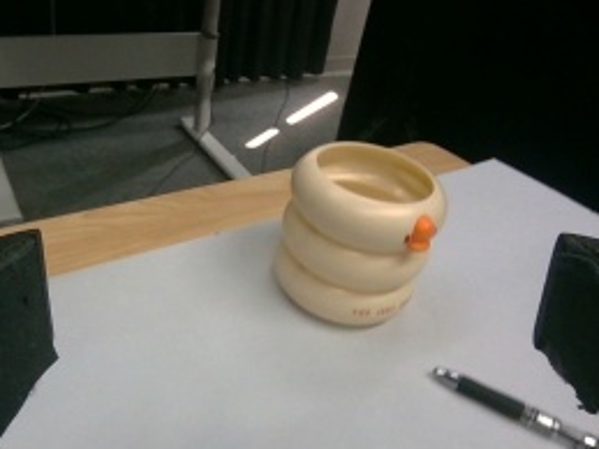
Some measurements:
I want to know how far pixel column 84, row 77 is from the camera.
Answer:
61.8 inches
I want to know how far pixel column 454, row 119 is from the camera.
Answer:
51.0 inches
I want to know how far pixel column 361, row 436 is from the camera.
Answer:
11.2 inches
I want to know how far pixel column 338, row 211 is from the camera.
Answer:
12.0 inches
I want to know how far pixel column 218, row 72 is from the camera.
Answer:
94.2 inches
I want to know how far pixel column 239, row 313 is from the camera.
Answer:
13.4 inches
